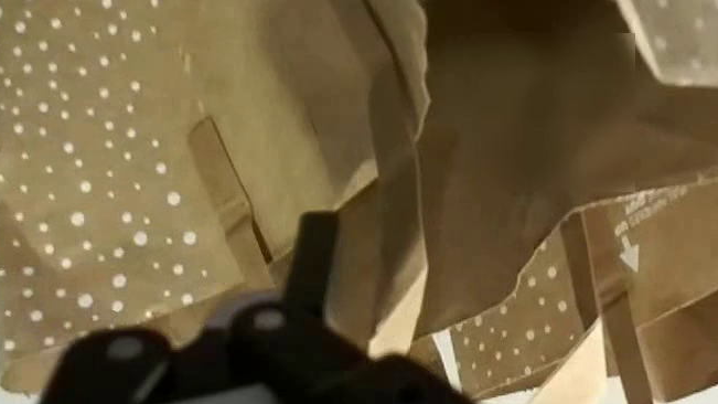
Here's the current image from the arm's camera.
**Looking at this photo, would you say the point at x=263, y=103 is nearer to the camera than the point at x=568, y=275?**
yes

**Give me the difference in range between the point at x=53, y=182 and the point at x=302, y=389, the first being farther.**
10.4 inches

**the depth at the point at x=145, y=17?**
14.8 inches

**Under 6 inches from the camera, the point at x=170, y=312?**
no

